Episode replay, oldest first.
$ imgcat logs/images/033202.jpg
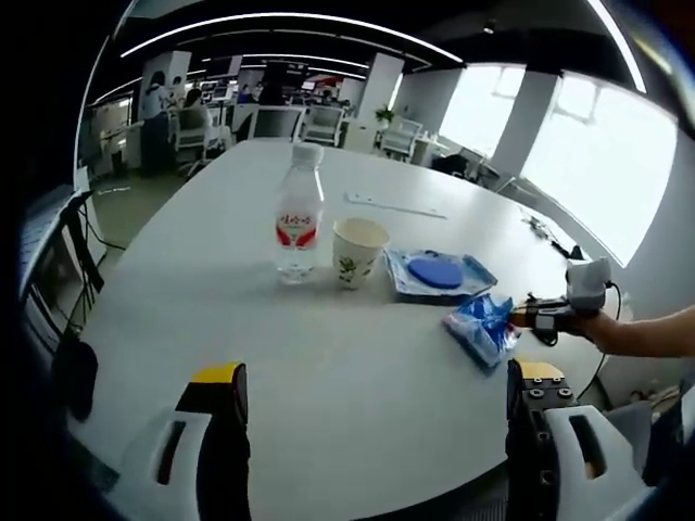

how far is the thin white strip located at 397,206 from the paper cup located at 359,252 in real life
approx. 14.1 inches

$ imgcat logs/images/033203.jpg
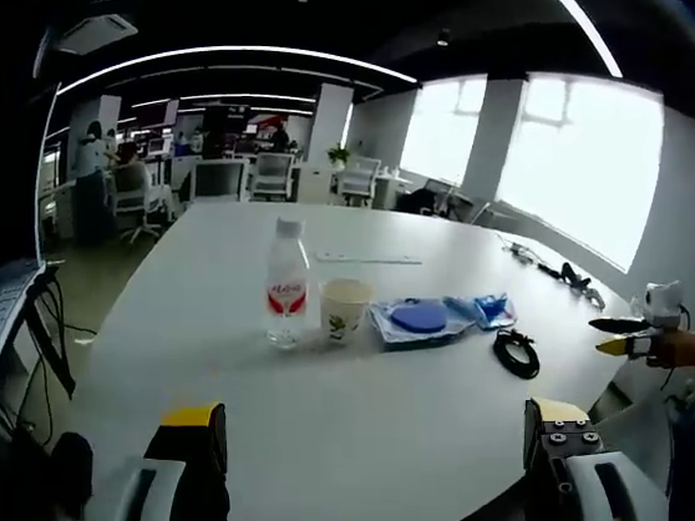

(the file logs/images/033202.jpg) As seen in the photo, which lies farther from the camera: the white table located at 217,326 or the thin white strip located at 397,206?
the thin white strip

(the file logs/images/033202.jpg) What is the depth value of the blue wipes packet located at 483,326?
approx. 11.3 inches

